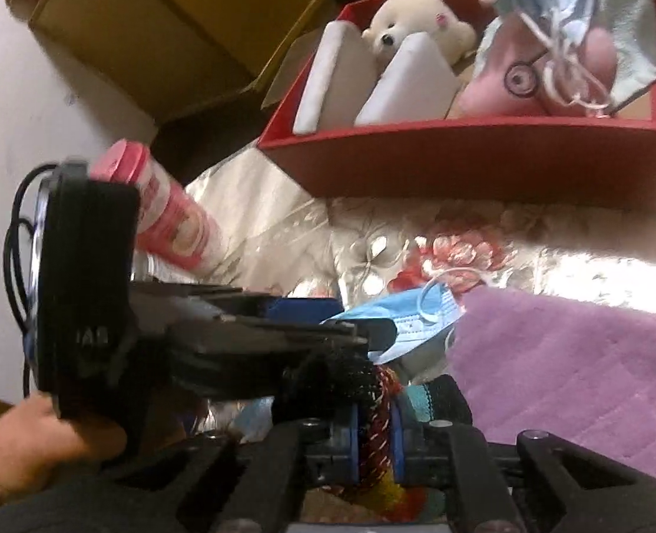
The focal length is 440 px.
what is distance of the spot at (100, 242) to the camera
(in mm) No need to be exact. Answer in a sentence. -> Along the camera's viewing axis, the spot at (100, 242) is 143 mm out.
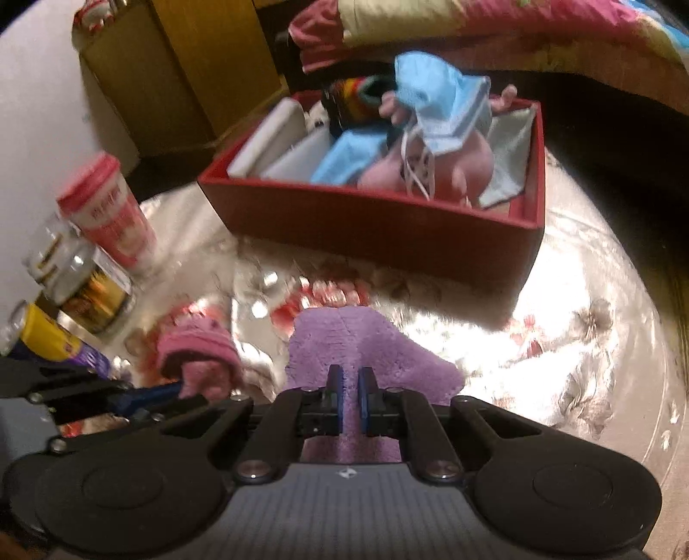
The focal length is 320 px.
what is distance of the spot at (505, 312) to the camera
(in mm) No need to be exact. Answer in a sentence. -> Along the camera's viewing axis, the spot at (505, 312) is 204 mm out.
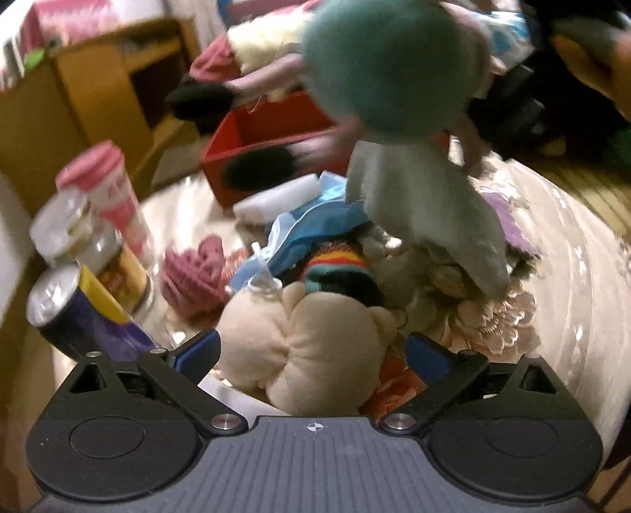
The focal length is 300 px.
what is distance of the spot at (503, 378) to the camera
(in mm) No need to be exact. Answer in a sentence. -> Along the camera's viewing axis, the spot at (503, 378) is 77 mm out.
